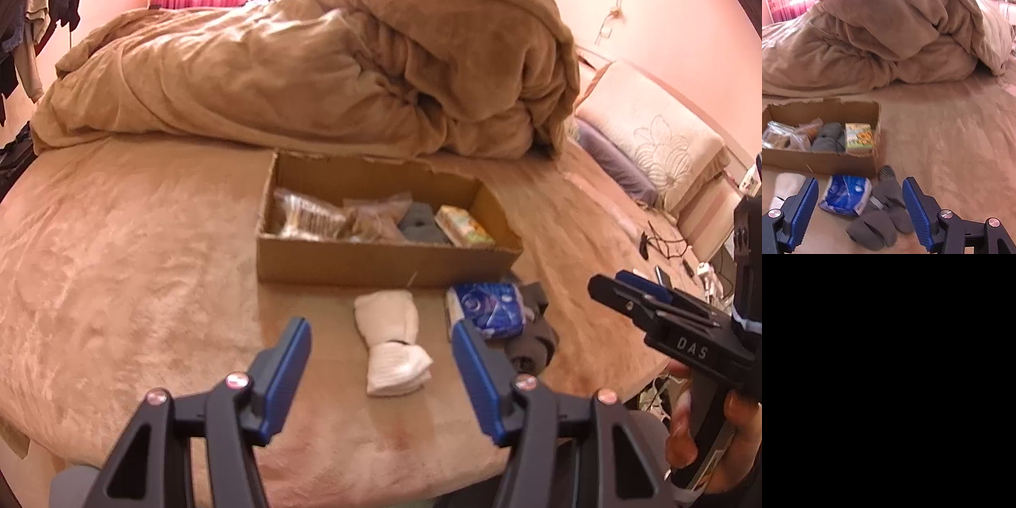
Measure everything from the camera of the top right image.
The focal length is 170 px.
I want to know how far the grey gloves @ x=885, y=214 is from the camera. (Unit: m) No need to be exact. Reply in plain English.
From the viewpoint of this photo, the grey gloves @ x=885, y=214 is 0.20m away.
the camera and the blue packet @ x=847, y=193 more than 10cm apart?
Yes
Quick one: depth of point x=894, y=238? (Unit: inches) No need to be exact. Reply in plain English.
Along the camera's viewing axis, point x=894, y=238 is 7in out.
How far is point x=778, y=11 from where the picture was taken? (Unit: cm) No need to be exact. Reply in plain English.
Relative to the camera, point x=778, y=11 sits at a depth of 192cm.
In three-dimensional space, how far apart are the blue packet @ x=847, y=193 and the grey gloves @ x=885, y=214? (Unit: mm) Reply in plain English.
distance from the blue packet @ x=847, y=193 to the grey gloves @ x=885, y=214 is roughly 59mm
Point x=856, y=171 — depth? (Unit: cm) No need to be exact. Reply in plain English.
In this image, the depth of point x=856, y=171 is roughly 25cm.
